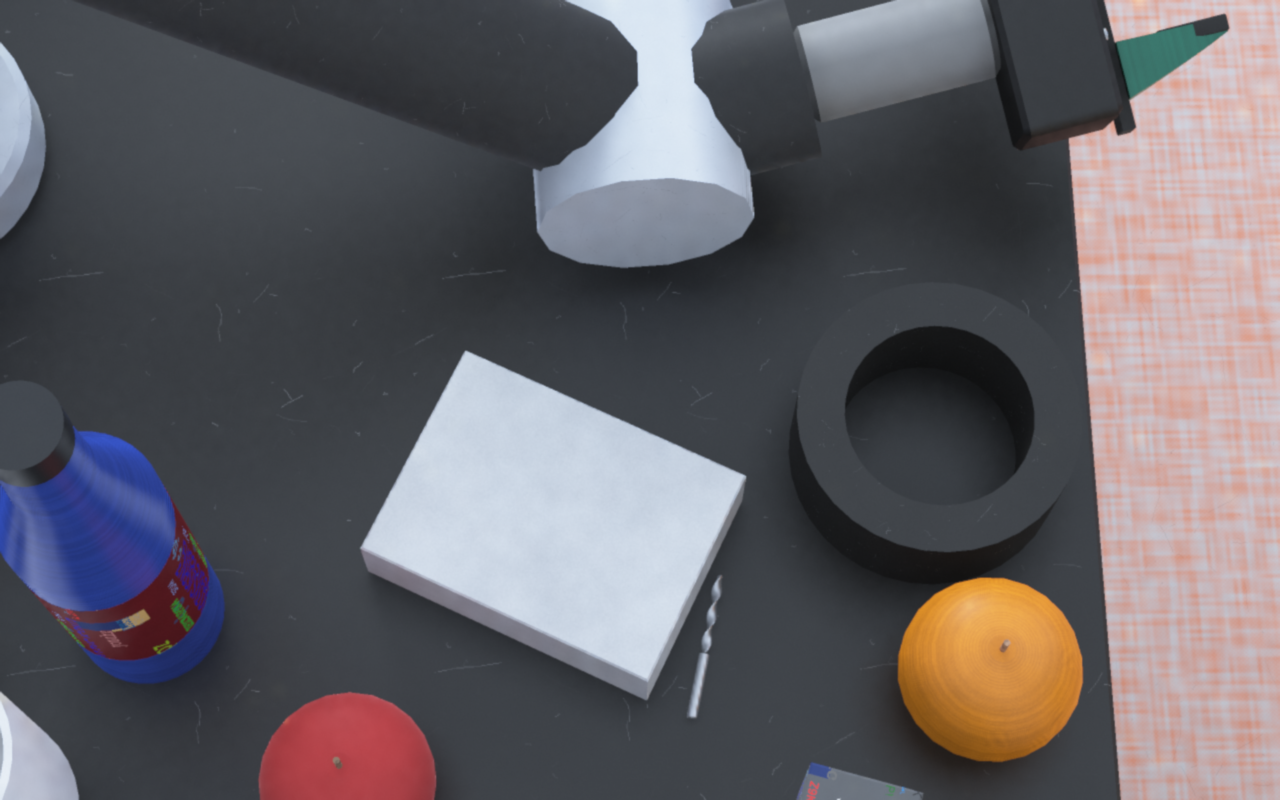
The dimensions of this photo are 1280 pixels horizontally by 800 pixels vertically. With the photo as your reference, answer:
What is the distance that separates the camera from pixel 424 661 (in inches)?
37.71

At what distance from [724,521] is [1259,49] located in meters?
1.09

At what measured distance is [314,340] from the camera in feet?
3.29

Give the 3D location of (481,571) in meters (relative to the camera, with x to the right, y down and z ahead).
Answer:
(-0.063, 0.068, 0.935)

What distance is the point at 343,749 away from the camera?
883 millimetres

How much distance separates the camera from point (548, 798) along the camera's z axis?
94.0 centimetres

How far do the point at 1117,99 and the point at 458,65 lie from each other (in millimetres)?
261

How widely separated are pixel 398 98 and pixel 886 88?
7.95 inches

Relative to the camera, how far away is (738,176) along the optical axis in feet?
3.10

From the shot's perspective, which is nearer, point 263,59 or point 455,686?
point 263,59

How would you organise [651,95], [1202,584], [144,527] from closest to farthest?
[144,527] → [651,95] → [1202,584]

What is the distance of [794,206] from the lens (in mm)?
1028

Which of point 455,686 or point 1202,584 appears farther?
point 1202,584

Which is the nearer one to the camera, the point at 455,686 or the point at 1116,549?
the point at 455,686

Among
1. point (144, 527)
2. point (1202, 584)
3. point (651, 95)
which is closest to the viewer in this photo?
point (144, 527)

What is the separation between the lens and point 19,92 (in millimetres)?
1004

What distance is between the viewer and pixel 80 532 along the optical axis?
0.80 meters

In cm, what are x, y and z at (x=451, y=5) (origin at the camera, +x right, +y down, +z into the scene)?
(-7.0, -14.7, 88.1)

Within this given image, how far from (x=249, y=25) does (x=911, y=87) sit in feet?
0.90

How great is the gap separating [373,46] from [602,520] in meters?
0.21

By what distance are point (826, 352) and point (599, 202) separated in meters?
0.11

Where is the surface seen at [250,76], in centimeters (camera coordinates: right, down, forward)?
(-17.2, -14.3, 104.6)

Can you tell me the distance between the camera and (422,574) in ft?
3.07
